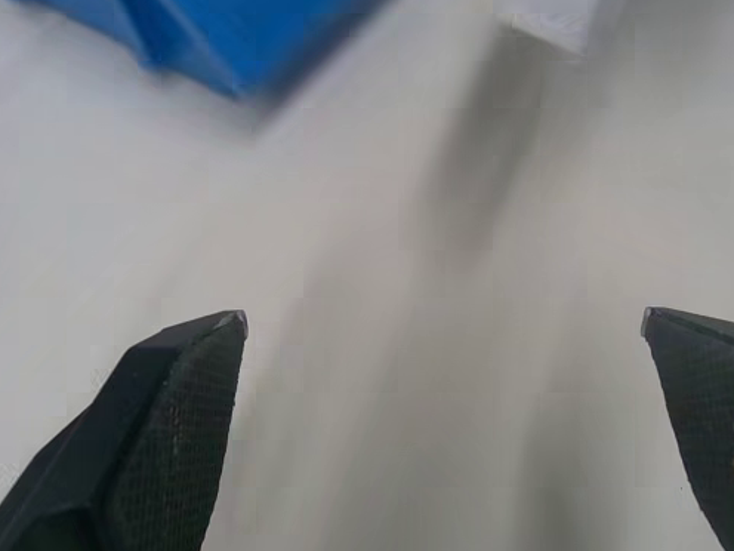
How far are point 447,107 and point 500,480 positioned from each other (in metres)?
0.124

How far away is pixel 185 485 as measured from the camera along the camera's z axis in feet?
0.247

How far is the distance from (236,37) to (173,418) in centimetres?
13.6

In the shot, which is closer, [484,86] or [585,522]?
[585,522]

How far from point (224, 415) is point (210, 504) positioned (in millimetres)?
14

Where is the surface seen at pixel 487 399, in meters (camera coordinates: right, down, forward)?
(0.031, 0.031, 0.147)

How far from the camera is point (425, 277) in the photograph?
16.8 centimetres

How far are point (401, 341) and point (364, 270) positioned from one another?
25 millimetres

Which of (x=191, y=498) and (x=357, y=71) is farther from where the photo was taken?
(x=357, y=71)

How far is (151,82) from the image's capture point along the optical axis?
21.4cm

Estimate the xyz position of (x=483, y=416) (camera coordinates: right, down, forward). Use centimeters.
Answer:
(2.9, 3.5, 14.5)

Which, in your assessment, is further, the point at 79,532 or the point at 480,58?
the point at 480,58

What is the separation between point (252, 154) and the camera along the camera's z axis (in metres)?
0.196

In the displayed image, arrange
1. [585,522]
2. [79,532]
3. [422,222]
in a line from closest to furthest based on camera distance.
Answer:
[79,532]
[585,522]
[422,222]

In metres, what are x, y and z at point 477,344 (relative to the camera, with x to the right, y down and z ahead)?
(0.030, 0.018, 0.155)

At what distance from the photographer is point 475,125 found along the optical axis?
196 millimetres

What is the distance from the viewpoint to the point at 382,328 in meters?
0.160

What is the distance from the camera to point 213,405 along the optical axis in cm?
8.8

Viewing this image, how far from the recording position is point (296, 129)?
0.200 meters

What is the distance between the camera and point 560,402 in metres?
0.143

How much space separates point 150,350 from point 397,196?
11.7 cm

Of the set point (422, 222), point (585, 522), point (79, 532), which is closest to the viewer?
point (79, 532)
